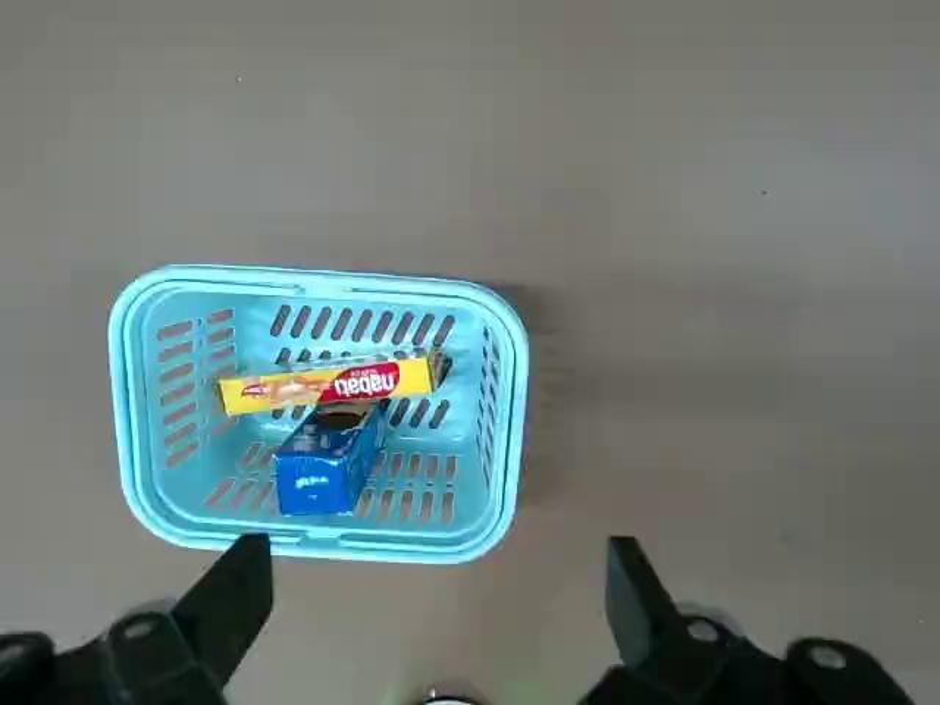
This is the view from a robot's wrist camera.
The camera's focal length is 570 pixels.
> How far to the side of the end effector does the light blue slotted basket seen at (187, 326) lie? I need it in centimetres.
Estimate: 25.2 centimetres left.
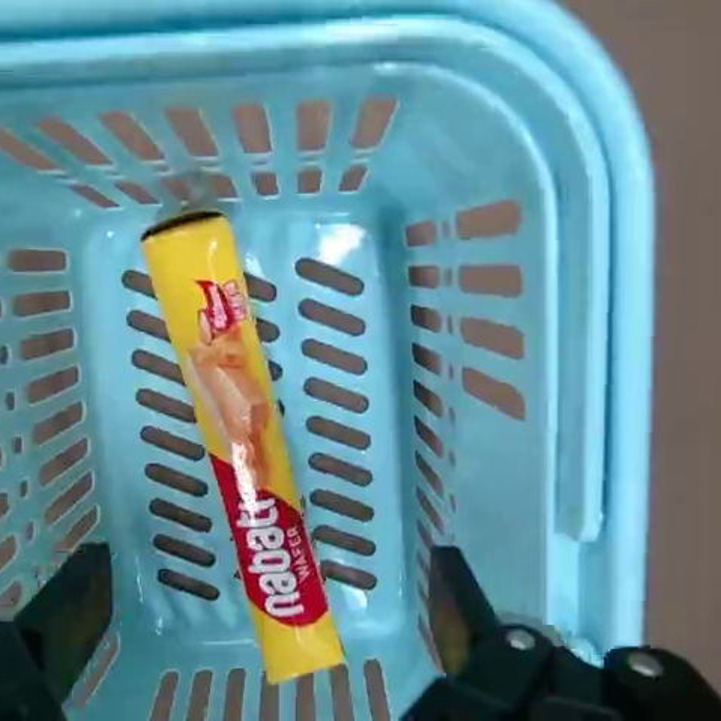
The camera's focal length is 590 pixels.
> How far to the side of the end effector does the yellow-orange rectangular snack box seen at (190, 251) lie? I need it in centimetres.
Estimate: 3.6 centimetres left.
